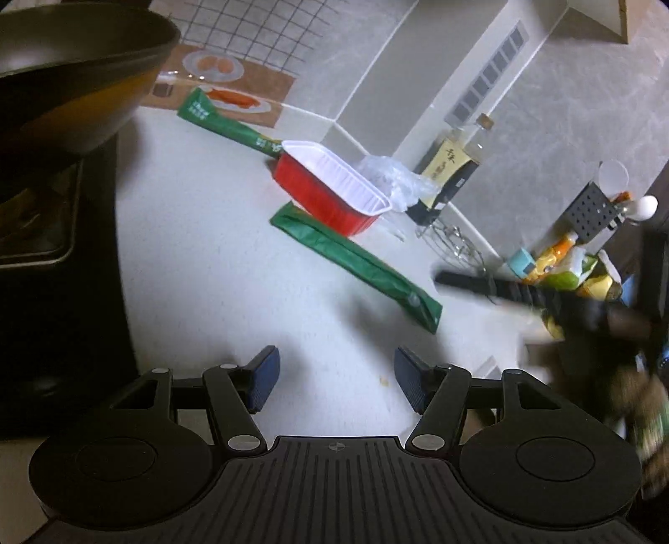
Depth estimate for the surface at [501, 493], please.
[a] 0.04 m [b] 0.06 m [c] 0.03 m
Answer: a
Check whether the distance from the camera to the surface at [595, 234] exceeds 0.3 m.
[a] No [b] Yes
Answer: b
What's the z-distance of the surface at [190, 325] from the camera?
[a] 0.22 m [b] 0.42 m
Answer: a
